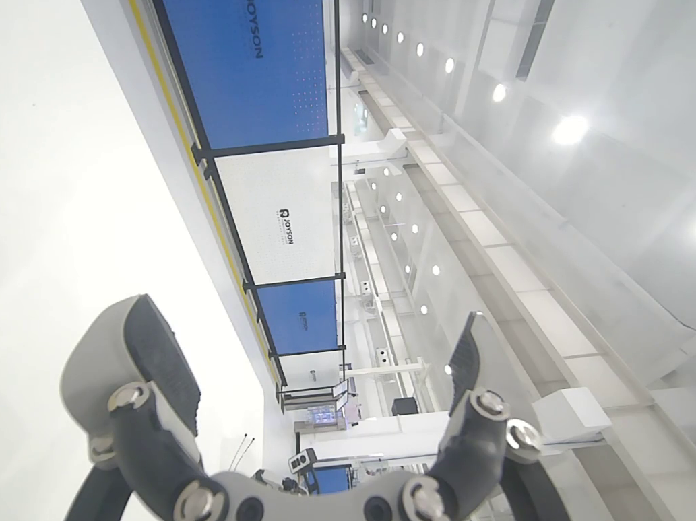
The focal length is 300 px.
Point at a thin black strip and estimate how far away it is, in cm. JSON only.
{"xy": [329, 140], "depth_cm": 199.0}
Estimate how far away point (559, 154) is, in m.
3.393
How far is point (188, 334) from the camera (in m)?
0.479
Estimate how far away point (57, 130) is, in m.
0.254
